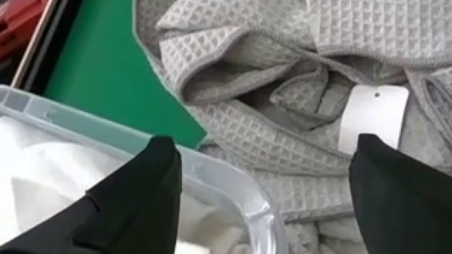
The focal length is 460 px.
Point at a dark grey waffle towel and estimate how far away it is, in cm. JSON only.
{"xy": [408, 6], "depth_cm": 27.8}
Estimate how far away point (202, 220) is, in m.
0.201
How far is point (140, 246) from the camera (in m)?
0.071
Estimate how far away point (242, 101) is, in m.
0.310
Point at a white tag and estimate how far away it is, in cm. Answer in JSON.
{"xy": [377, 102], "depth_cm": 28.1}
